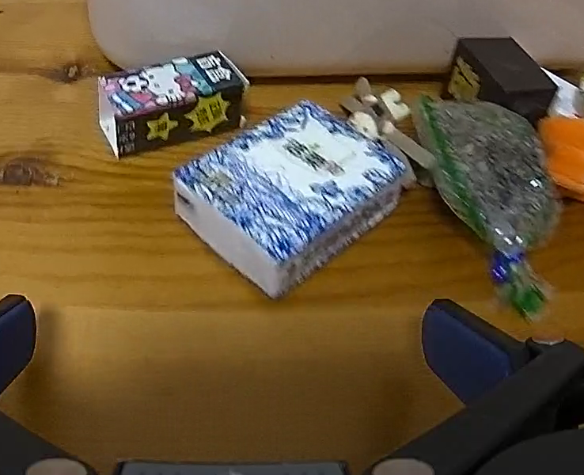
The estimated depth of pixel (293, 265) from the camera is 17 centimetres.
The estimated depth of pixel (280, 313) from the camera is 17 centimetres.
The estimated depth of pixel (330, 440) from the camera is 15 centimetres.
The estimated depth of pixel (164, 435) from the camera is 14 centimetres.
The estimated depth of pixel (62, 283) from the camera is 17 centimetres.
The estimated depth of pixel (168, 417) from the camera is 15 centimetres.
